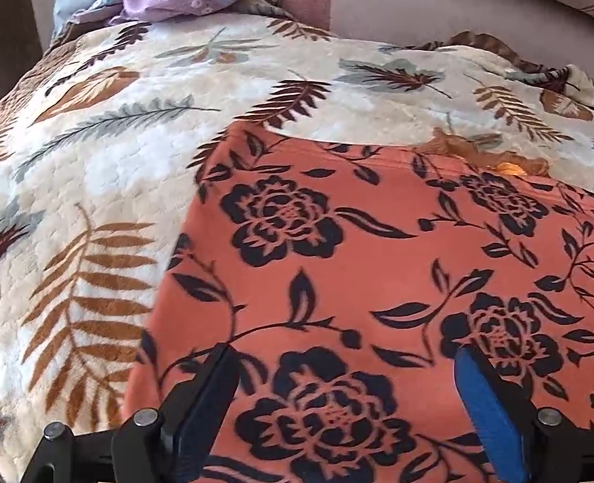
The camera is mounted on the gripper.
Q: Which is the more faraway one, point [355, 35] or the blanket located at [68, 187]?
(A) the blanket located at [68, 187] (B) point [355, 35]
A: B
Q: depth of the orange cloth located at [402, 265]
(A) 0.40 metres (B) 0.19 metres
A: B
Q: Is point [351, 349] or is point [86, 264] the farther one from the camera?
(A) point [86, 264] (B) point [351, 349]
A: A
Q: which one is more distant point [179, 146] or point [590, 17]
(A) point [590, 17] (B) point [179, 146]
A: A
Q: Is the distance from the camera to point [456, 46] smaller than the distance from the camera to point [543, 277]?
(A) No (B) Yes
A: A
